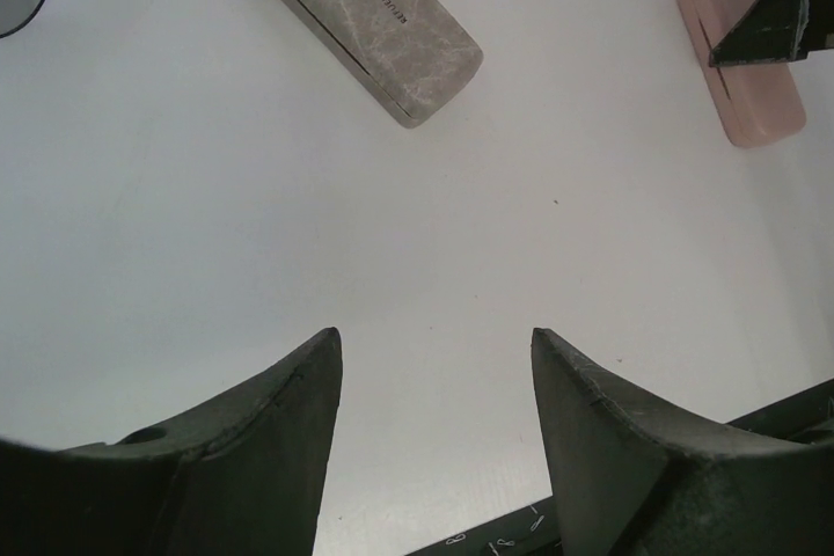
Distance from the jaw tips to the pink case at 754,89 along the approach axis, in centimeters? 31.4 cm.
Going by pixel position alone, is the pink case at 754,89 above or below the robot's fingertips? Above.
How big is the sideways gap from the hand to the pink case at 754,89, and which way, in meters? Right by 0.271 m.
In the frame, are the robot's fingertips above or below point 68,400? Above.
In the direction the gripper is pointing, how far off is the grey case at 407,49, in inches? 8.6 in.
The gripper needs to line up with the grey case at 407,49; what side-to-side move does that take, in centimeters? Left by 1.8 cm.
